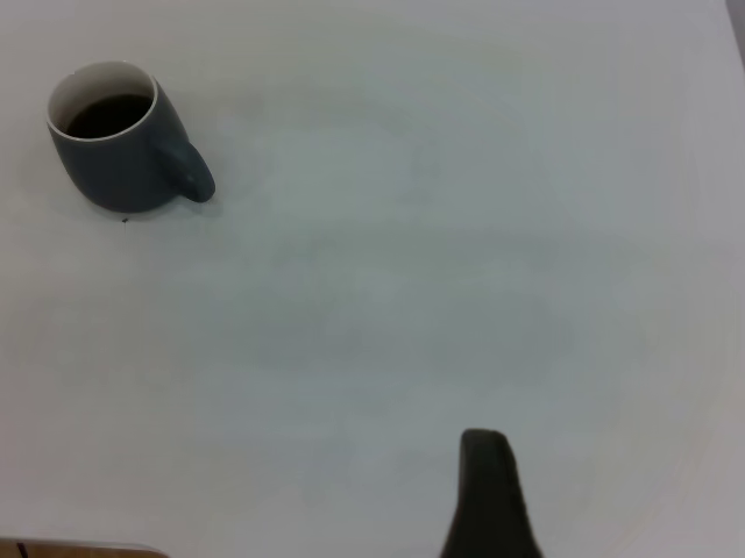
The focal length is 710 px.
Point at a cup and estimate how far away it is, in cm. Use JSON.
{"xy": [116, 140], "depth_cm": 49.9}
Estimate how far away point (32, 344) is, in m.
0.515
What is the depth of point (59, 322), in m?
0.524
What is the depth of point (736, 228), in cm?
56.0
